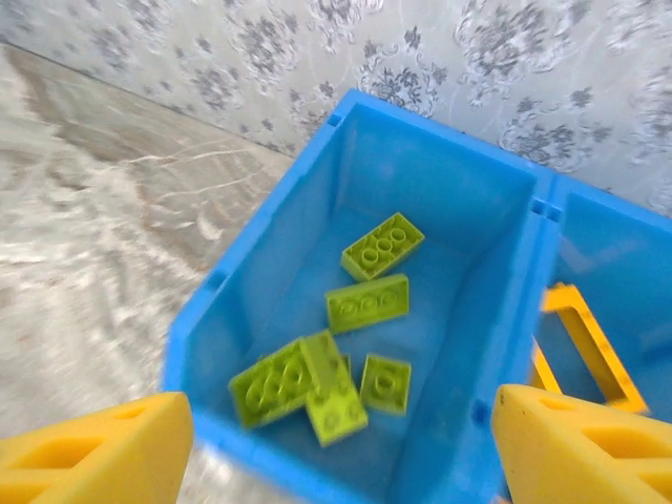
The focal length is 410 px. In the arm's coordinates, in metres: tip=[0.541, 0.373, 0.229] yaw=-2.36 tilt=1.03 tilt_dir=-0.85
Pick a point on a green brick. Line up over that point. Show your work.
Green brick: at (385, 380)
Going straight down, the gripper lands at: (313, 472)
Offset right in the picture ~ 0.049 m
Offset up in the picture ~ 0.058 m
Picture right, in the arm's axes = (cos(yaw), sin(yaw)) = (cos(-2.36), sin(-2.36)) = (-0.710, -0.704)
Picture up, in the arm's axes = (-sin(yaw), cos(yaw)) = (0.704, -0.710)
Move = offset right * picture right + offset up * picture up = 0.049 * (-0.710, -0.704) + 0.058 * (0.704, -0.710) = (0.006, -0.076) m
New position = tip + move = (0.541, 0.373) + (0.006, -0.076) = (0.547, 0.297) m
Length of the move = sqrt(0.006**2 + (-0.076)**2) = 0.076 m
Lined up before moving (within 0.02 m)? 0.076 >= 0.02, so no
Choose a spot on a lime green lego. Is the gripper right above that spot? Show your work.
Lime green lego: at (381, 249)
Going straight down, the gripper lands at: (313, 472)
Offset right in the picture ~ 0.054 m
Offset up in the picture ~ 0.166 m
Picture right, in the arm's axes = (cos(yaw), sin(yaw)) = (cos(-2.36), sin(-2.36)) = (-0.710, -0.704)
Picture up, in the arm's axes = (-sin(yaw), cos(yaw)) = (0.704, -0.710)
Move = offset right * picture right + offset up * picture up = 0.054 * (-0.710, -0.704) + 0.166 * (0.704, -0.710) = (0.079, -0.156) m
New position = tip + move = (0.541, 0.373) + (0.079, -0.156) = (0.620, 0.217) m
Length of the move = sqrt(0.079**2 + (-0.156)**2) = 0.175 m
Lined up (within 0.02 m)? 0.175 >= 0.02, so no
